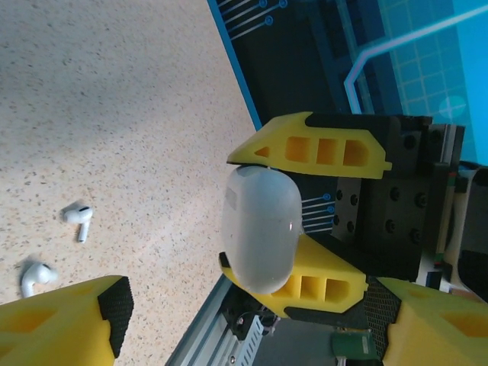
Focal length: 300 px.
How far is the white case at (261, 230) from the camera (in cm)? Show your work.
Physical size ≈ 4.2 cm
Endpoints: (255, 292), (267, 169)
Size in the image = √((267 - 255)² + (292 - 169)²) = 124 px
Distance from the camera = focal length · physical size / size in the image = 300 · 4.2 / 124 = 10.2 cm
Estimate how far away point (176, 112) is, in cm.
42.9
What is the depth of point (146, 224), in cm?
33.6
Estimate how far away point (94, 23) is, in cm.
33.1
